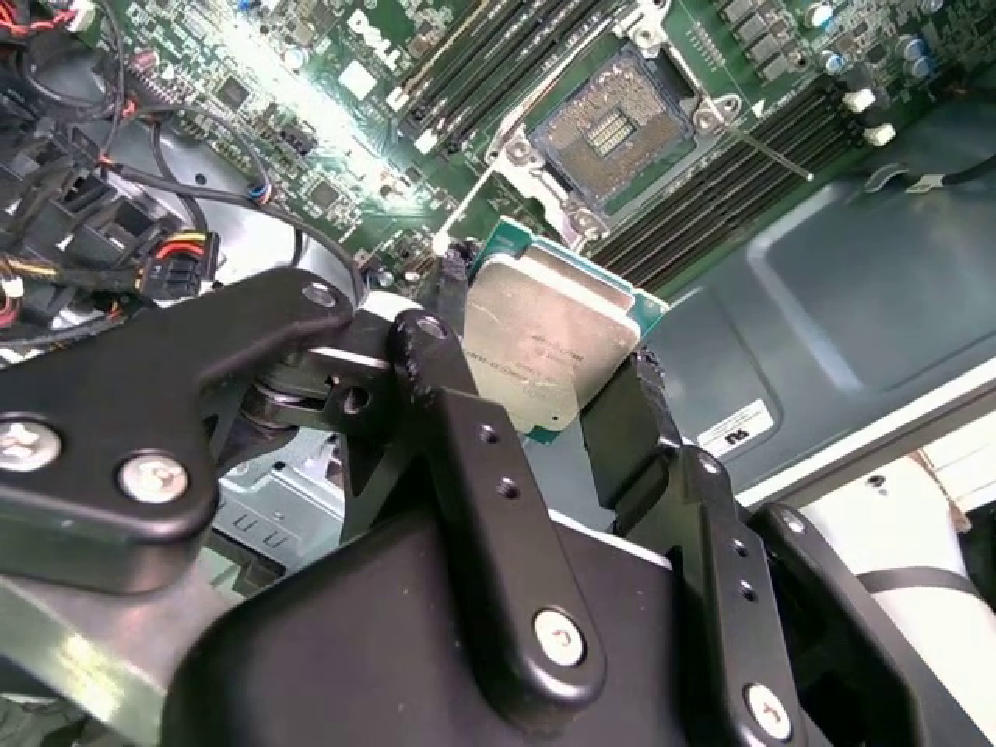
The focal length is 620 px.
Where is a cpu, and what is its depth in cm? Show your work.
Position in the image: (545, 335)
Edge pixels: (468, 296), (611, 377)
Apparent size = sqrt((611 - 468)**2 + (377 - 296)**2) = 164 px
Physical size ~ 4.1 cm
Distance = focal length * physical size / apparent size = 620 * 4.1 / 164 = 15.5 cm
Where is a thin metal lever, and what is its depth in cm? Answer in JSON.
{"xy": [766, 154], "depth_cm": 28.7}
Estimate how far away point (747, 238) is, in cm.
31.3
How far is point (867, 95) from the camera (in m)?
0.257
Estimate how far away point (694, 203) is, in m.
0.301
